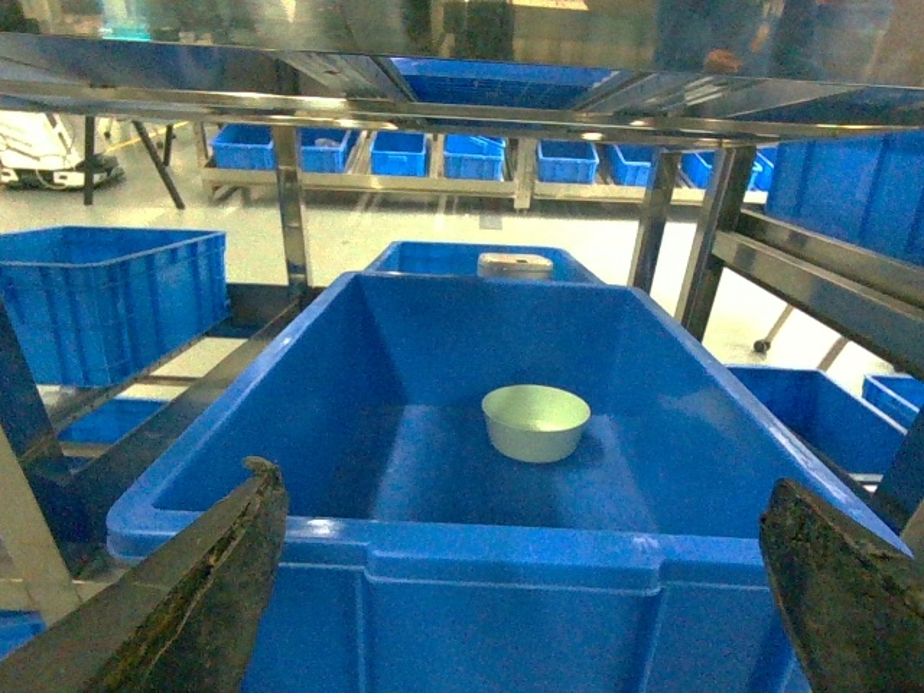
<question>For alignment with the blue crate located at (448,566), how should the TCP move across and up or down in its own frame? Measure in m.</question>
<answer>left: 0.022; down: 0.123</answer>
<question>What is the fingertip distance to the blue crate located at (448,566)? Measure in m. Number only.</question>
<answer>0.152</answer>
